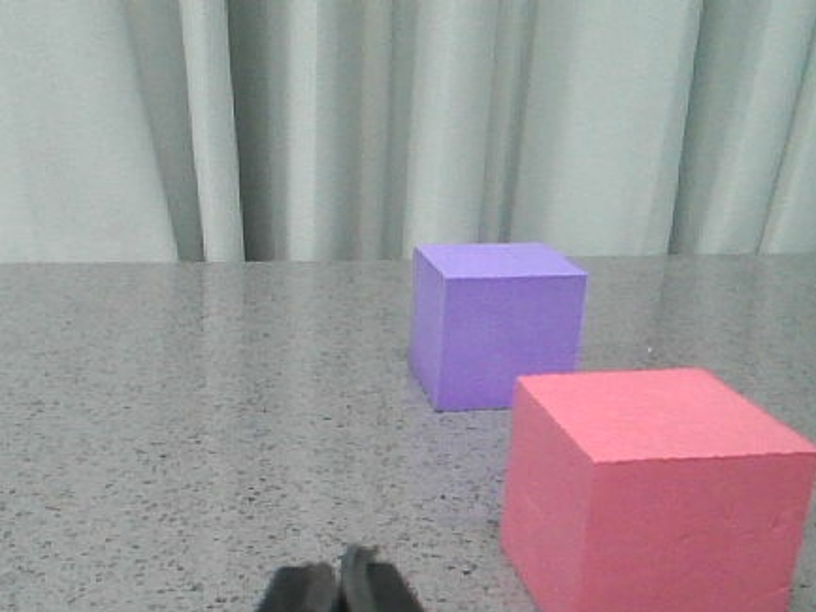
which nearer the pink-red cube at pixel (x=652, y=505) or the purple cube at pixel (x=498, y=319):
the pink-red cube
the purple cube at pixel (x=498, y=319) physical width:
78 mm
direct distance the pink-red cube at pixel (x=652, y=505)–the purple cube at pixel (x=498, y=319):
167 mm
